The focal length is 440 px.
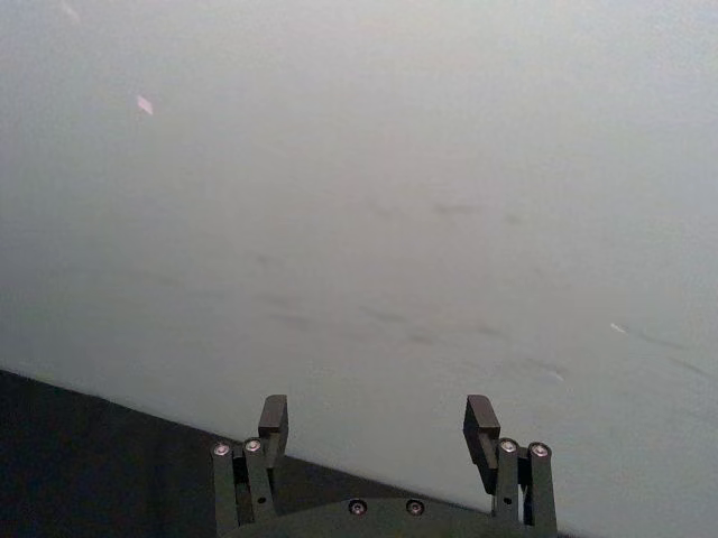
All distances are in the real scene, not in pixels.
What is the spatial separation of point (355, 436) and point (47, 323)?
0.42m

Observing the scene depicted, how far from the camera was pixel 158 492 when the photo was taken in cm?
41.7

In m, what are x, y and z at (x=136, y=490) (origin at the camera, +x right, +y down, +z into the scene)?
(-0.211, 0.212, 0.419)

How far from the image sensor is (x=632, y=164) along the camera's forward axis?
12.35 inches

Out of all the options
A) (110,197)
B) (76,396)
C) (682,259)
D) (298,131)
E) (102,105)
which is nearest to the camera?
(682,259)

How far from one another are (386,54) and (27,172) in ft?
1.42

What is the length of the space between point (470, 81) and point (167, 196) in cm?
30.9

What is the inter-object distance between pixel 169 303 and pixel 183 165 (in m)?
0.15

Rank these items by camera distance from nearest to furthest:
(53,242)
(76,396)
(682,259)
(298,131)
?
(682,259)
(298,131)
(53,242)
(76,396)

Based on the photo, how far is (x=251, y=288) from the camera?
446 millimetres

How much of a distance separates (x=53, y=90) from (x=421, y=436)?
1.702 ft

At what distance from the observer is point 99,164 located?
46.6 cm

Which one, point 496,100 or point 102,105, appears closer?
point 496,100

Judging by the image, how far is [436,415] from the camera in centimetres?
41.7

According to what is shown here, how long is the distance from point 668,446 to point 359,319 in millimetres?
277

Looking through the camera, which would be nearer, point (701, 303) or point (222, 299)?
point (701, 303)

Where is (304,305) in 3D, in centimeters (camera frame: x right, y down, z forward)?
(-5.0, 3.5, 43.1)

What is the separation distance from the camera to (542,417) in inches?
15.18

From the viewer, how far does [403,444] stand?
43.7 centimetres

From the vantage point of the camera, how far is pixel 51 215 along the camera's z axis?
0.51m

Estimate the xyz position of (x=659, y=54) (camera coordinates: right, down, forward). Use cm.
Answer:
(20.2, -14.4, 29.2)

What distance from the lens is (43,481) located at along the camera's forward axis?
0.42 meters

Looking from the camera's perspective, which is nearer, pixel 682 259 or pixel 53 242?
pixel 682 259
